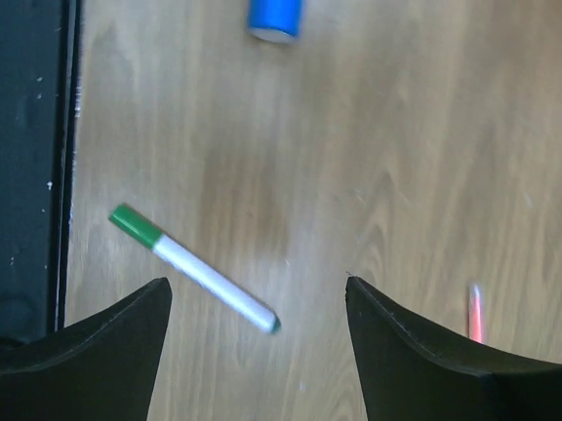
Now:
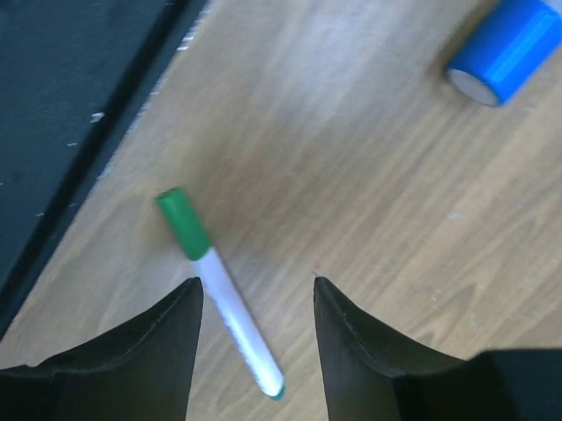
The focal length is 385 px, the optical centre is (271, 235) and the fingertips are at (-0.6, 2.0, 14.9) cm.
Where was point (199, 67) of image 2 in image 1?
[94, 122]
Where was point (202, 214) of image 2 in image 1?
[147, 214]
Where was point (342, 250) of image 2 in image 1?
[261, 194]
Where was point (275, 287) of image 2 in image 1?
[229, 245]
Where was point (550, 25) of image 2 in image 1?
out of view
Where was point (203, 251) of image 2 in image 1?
[156, 240]
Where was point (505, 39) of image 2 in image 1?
out of view
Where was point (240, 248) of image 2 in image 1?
[186, 227]
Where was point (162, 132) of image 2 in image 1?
[93, 173]
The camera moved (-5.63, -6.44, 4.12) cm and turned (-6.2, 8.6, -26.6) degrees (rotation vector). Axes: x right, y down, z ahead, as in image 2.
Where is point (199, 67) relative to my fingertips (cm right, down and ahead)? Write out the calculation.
Same point in image 1: (94, 122)
Lens distortion: small
Corrected for the turn = (94, 122) rotated by (6.2, -8.6, 26.6) degrees = (100, -26)
Parallax in x = 100 - 199 = -99 px
Pixels from centre = 100 - 271 = -171 px
Depth = (focal length * move right - pixels from centre * move ahead) / parallax = (385 * (-5.63) - (-171) * 4.12) / (-99) = (-2167.55 - (-704.52)) / (-99) = -1463.03 / (-99) = 14.8 cm
Right of the camera = (x - centre x) * depth / focal length = (199 - 271) * 14.8 / 385 = -2.8 cm
Down from the camera = (y - centre y) * depth / focal length = (67 - 235) * 14.8 / 385 = -6.5 cm
Offset = (right, down, depth) - fingertips = (-2.8, -6.5, 14.8) - (-0.6, 2.0, 14.9) = (-2.2, -8.5, -0.1) cm
Between the fingers? no
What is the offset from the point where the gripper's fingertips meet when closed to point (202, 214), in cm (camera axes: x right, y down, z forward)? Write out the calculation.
Same point in image 1: (147, 214)
Lens distortion: small
Corrected for the turn = (147, 214) rotated by (6.2, -8.6, 26.6) degrees = (113, 99)
Parallax in y = 99 - 214 = -115 px
Pixels from centre = 99 - 235 = -136 px
Depth = (focal length * move down - pixels from centre * move ahead) / parallax = (385 * (-6.44) - (-136) * 4.12) / (-115) = (-2479.4 - (-560.32)) / (-115) = -1919.08 / (-115) = 16.7 cm
Right of the camera = (x - centre x) * depth / focal length = (202 - 271) * 16.7 / 385 = -3.0 cm
Down from the camera = (y - centre y) * depth / focal length = (214 - 235) * 16.7 / 385 = -0.9 cm
Offset = (right, down, depth) - fingertips = (-3.0, -0.9, 16.7) - (-0.6, 2.0, 14.9) = (-2.4, -2.9, 1.8) cm
Between the fingers? no
